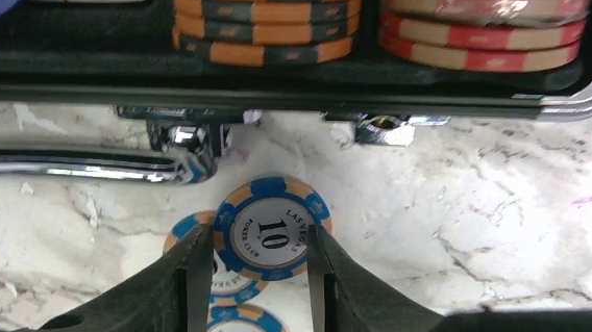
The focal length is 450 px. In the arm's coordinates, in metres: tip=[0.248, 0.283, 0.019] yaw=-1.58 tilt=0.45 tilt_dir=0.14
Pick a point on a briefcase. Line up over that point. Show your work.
Briefcase: at (460, 90)
Spot straight below the gripper: (263, 230)
Gap right in the image ≈ 0.046 m
Gap up in the image ≈ 0.056 m
Image right, in the arm's axes = (cos(yaw), sin(yaw)) = (cos(-1.58), sin(-1.58)) = (-0.009, -1.000)
Image up, in the arm's axes = (-sin(yaw), cos(yaw)) = (1.000, -0.009)
Move = gap right × image right + gap up × image up = 0.046 × (-0.009, -1.000) + 0.056 × (1.000, -0.009) = (0.056, -0.047) m
New position = tip + move = (0.248, 0.283) + (0.056, -0.047) = (0.304, 0.236) m
Length of the move = √(0.056² + (-0.047)²) = 0.073 m
Lined up before the move (within 0.02 m)? 0.073 ≥ 0.02, so no
